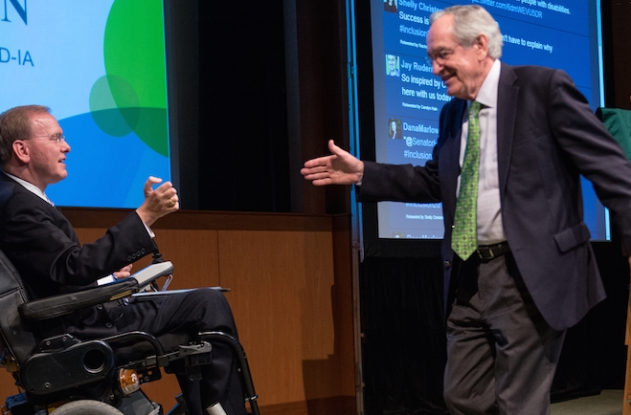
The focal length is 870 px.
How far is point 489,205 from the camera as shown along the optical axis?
2.23m

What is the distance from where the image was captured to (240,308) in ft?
14.2

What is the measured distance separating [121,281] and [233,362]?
17.0 inches

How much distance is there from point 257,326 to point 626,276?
287 centimetres

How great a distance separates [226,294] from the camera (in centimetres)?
425

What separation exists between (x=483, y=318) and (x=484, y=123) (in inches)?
19.9

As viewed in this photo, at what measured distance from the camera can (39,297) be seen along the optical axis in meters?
2.40

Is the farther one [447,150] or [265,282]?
[265,282]

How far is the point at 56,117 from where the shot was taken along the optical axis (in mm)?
3980

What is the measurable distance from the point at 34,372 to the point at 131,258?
0.39m

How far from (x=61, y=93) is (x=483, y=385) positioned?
2570mm

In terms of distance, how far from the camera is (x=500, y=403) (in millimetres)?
2172

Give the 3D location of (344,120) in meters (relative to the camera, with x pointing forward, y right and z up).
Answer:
(4.62, 0.15, 0.46)

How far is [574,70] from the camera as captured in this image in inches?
224

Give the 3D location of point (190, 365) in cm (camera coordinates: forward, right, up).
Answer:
(241, -35, -44)

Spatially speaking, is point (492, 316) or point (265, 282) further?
point (265, 282)

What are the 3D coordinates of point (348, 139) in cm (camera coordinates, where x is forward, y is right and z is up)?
(459, 17, 36)

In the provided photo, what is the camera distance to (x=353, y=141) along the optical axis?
443 centimetres

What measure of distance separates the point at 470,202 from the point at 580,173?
282 millimetres

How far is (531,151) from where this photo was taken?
2190 mm

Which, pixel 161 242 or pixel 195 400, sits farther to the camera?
pixel 161 242
